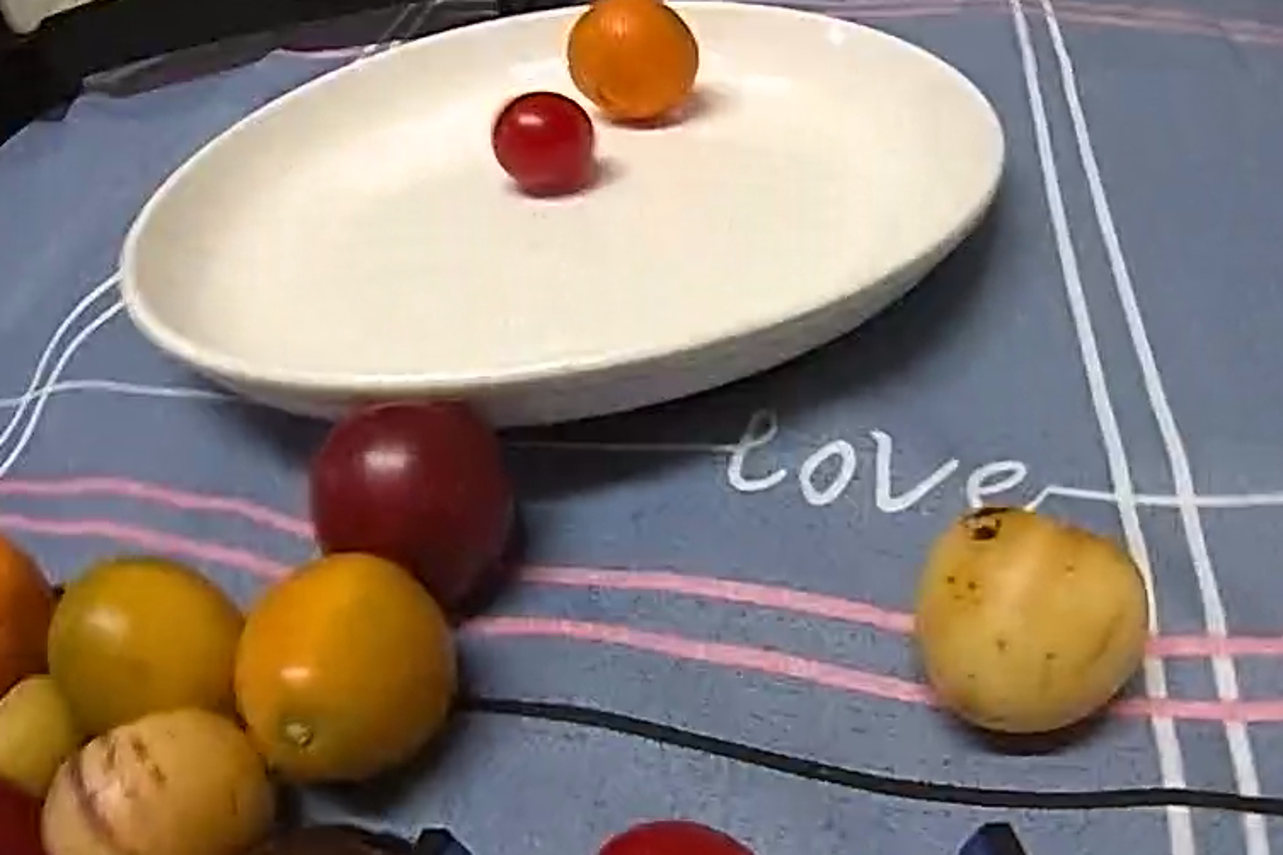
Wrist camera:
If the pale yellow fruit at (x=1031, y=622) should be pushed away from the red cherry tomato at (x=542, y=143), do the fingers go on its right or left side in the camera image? Left.
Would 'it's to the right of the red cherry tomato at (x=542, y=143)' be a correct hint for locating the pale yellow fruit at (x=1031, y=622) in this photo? Yes.
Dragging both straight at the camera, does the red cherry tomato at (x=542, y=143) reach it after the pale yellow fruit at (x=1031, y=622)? Yes.
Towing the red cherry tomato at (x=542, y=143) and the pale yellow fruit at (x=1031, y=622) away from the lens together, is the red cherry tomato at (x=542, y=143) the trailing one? No.
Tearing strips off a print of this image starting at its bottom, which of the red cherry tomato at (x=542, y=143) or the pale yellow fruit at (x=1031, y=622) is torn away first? The pale yellow fruit.
